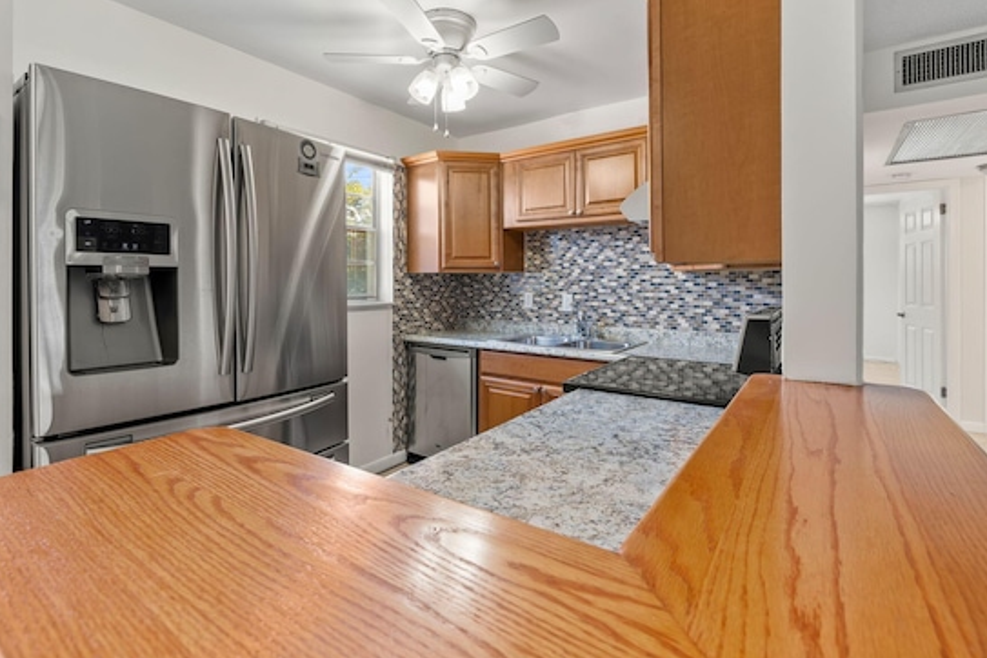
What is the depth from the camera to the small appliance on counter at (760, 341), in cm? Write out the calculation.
Edges: (757, 311), (757, 373)
Actual size parallel to the image plane ~ 24.0 cm
Apparent size = 373 - 311 = 62 px
Focal length ~ 490 px
Depth = focal length * actual size / apparent size = 490 * 24.0 / 62 = 189.7 cm
